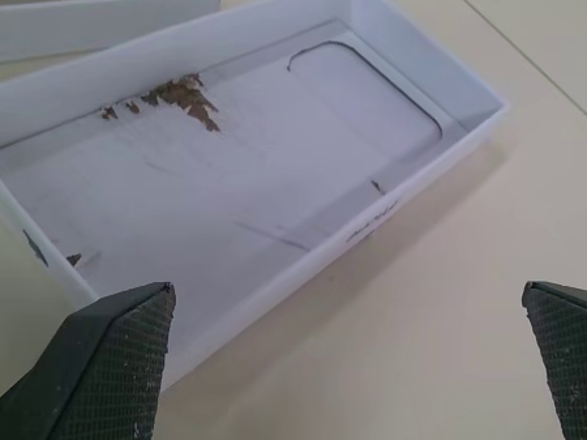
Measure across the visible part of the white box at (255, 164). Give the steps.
Physical size ≈ 10.6 cm
Endpoints: (155, 33), (330, 262)
Size in pixels = √((330 - 155)² + (262 - 33)²) = 288 px
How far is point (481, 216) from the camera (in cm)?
23.8
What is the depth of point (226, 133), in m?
0.21
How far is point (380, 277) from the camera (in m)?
0.20
